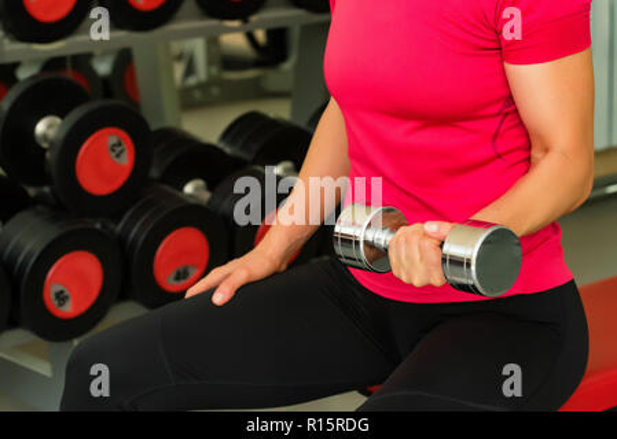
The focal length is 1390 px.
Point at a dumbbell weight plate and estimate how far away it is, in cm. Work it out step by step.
Location: (169, 244)
Edges: (149, 306), (184, 198)
Size in pixels = √((184 - 149)² + (306 - 198)²) = 114 px
Real size ≈ 16.5 cm
Distance = focal length · real size / size in pixels = 1390 · 16.5 / 114 = 201.2 cm
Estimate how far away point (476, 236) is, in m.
0.99
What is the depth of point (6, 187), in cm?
206.9
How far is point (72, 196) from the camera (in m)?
1.91
